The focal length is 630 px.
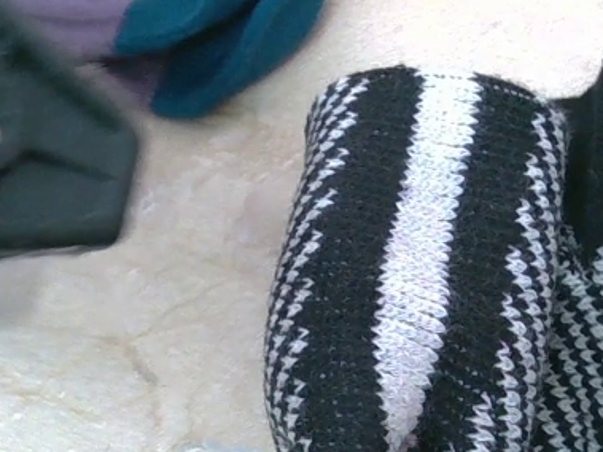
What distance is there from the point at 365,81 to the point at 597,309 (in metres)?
0.054

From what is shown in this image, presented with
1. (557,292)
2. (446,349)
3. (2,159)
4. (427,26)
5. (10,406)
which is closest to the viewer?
(2,159)

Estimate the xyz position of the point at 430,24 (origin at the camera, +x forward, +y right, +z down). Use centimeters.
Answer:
(16.8, 3.4, -5.3)

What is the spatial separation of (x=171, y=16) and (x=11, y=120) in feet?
0.335

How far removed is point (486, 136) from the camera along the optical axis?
0.100 metres

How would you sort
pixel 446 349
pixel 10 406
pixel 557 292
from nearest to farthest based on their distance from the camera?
pixel 446 349, pixel 557 292, pixel 10 406

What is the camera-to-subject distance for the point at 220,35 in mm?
162

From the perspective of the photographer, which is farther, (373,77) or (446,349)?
(373,77)

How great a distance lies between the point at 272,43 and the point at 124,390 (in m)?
0.092

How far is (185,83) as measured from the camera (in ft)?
0.548

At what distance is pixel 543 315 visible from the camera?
0.302 ft

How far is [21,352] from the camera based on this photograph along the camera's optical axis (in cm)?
14.5

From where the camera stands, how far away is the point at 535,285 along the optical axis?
0.304ft

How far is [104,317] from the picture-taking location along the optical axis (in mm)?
145

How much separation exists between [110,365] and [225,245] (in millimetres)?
36

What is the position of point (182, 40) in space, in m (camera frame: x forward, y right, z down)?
(0.170, -0.031, -0.048)

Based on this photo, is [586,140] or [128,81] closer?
[586,140]

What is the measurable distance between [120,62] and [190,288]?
0.071 m

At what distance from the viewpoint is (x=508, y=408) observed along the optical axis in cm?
8.5

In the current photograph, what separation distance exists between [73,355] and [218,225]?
0.143 feet

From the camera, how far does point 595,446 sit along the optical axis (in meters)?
0.089

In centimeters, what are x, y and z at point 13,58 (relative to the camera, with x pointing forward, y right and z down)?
(6.6, -2.9, -1.7)

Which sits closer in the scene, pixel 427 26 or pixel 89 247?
pixel 89 247
